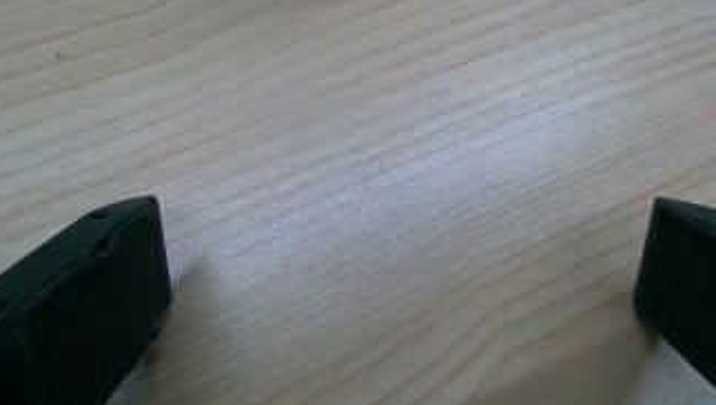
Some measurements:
<question>What's the distance to the spot at pixel (457,80) from the camera position?</question>
<answer>12.1 cm.</answer>
<question>how about the spot at pixel (364,308), is it farther than 21 cm from the camera
Return a boolean.</question>
<answer>False</answer>
<question>Report the depth value at the spot at pixel (564,29).</question>
<answer>About 12.9 cm from the camera.</answer>
<question>Please report the distance between the lens and the spot at pixel (442,224).</question>
<answer>Its depth is about 10.5 cm.</answer>
